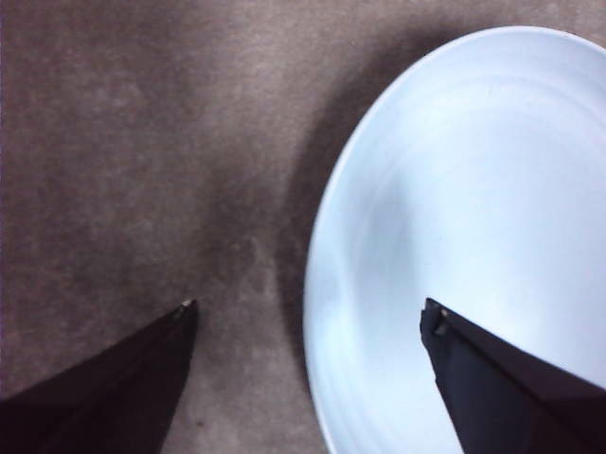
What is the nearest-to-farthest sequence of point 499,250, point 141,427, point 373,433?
1. point 141,427
2. point 373,433
3. point 499,250

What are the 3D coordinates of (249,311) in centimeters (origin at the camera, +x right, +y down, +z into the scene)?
(-2.0, 2.8, 14.3)

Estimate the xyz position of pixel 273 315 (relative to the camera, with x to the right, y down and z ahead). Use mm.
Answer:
(-13, 30, 146)

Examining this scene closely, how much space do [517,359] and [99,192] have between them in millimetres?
121

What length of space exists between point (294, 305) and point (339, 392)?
0.032 meters

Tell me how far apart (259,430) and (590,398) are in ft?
0.334

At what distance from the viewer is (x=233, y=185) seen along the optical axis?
144 millimetres

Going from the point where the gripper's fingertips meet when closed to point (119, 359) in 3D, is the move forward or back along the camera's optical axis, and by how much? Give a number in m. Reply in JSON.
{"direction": "back", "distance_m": 0.039}

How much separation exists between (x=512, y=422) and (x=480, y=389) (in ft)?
0.039

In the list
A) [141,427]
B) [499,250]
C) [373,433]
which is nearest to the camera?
[141,427]

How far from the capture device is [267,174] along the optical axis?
148mm

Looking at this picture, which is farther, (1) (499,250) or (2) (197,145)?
(1) (499,250)

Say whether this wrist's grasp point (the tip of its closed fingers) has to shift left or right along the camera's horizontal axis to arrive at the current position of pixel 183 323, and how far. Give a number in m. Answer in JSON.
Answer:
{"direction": "left", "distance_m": 0.034}

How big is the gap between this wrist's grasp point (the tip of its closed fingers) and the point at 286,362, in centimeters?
2.5

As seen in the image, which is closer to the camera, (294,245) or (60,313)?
(60,313)

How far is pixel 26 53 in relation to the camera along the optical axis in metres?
0.126

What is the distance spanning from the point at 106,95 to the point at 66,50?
0.017 metres

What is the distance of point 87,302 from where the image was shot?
0.127m

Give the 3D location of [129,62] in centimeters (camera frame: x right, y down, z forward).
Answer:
(-5.7, -5.2, 13.6)

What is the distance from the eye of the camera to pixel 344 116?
6.27 inches

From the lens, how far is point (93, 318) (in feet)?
0.419

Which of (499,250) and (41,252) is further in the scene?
(499,250)

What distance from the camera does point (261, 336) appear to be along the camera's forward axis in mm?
144

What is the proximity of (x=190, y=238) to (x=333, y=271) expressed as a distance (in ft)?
0.157

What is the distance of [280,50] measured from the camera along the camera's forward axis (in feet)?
0.502

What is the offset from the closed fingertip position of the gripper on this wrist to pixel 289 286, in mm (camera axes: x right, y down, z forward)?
(-7, -7, 15)

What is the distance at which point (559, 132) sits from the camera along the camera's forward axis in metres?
0.185
